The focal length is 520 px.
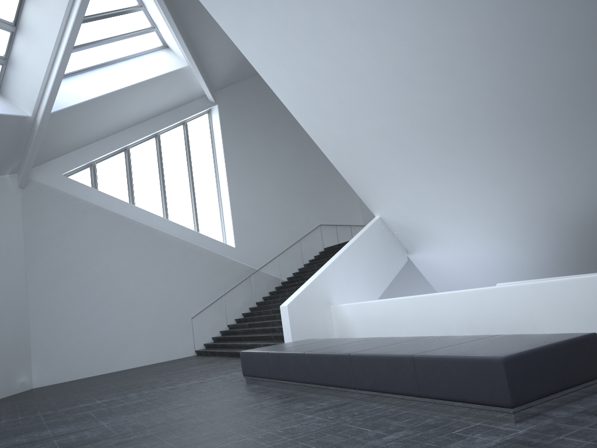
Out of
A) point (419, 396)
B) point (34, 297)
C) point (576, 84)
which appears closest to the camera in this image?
point (419, 396)

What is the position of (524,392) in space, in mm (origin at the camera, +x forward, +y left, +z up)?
(4573, -1998, -1488)

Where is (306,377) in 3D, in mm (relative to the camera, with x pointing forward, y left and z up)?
(7385, -121, -2186)

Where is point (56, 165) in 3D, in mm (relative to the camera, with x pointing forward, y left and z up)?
(15679, 7346, 1777)

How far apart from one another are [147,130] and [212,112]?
3645 millimetres

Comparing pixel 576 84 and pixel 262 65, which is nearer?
pixel 576 84

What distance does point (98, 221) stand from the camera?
16281mm

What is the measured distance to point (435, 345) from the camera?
19.9ft

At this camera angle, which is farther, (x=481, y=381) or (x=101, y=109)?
(x=101, y=109)

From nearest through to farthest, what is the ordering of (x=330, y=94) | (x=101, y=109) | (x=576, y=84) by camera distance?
(x=576, y=84)
(x=330, y=94)
(x=101, y=109)

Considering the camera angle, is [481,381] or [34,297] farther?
[34,297]

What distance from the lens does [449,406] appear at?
16.8ft

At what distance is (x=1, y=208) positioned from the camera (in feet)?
45.0

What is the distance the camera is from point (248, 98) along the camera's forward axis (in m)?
22.2

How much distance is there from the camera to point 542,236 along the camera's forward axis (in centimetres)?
1252

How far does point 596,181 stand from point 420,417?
699 cm

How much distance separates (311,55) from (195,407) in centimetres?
774

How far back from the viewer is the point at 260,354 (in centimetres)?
865

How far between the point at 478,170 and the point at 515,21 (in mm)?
4338

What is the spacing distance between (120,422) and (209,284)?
11.6 meters

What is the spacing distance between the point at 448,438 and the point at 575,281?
4655 mm

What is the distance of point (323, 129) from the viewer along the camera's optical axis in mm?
14107

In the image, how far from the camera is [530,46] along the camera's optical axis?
8013mm
